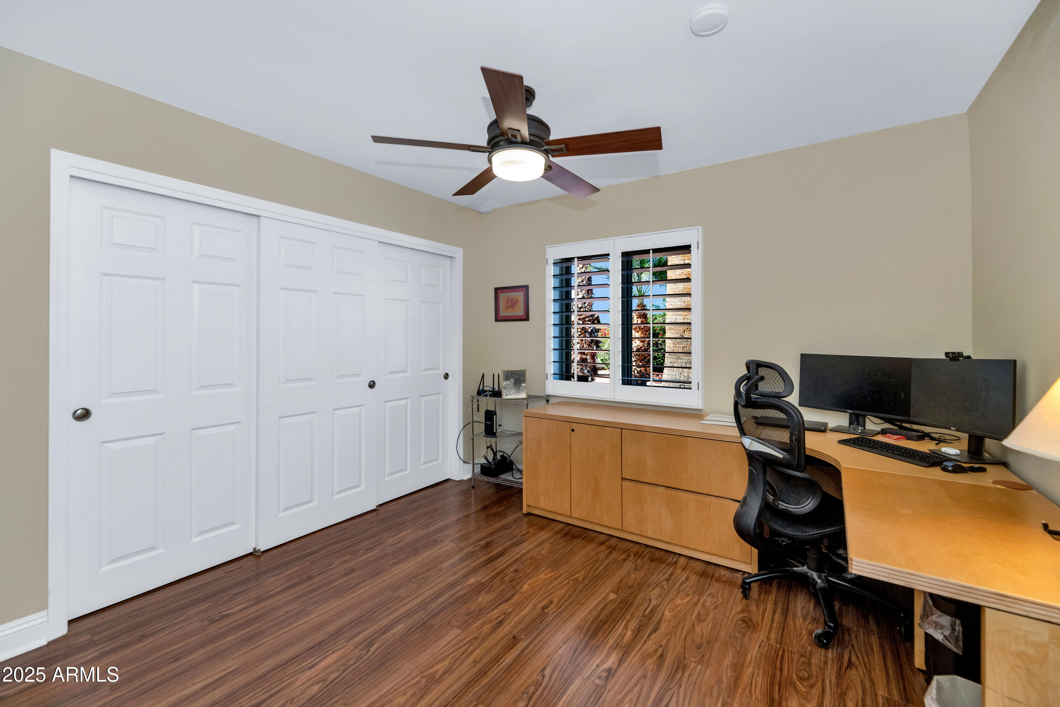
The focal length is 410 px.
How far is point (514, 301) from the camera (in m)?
3.637
